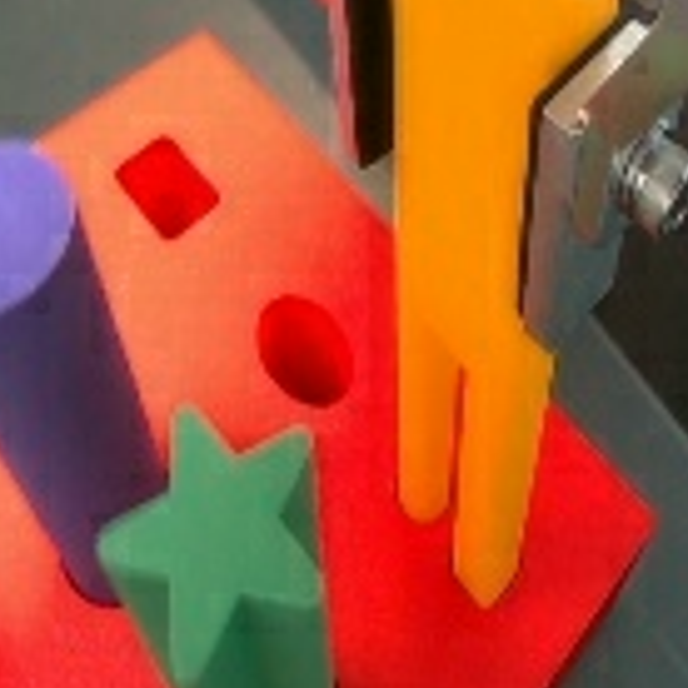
From the viewpoint of this photo, the spot at (670,680) is twenty-six centimetres away.
The depth of the spot at (610,296) minus the depth of the spot at (37,685) comes out to ten centimetres.
Depth comparison of the spot at (301,670) and the spot at (605,27): the farther is the spot at (301,670).
Going straight from the spot at (326,221) to the spot at (670,680) covers seventeen centimetres.
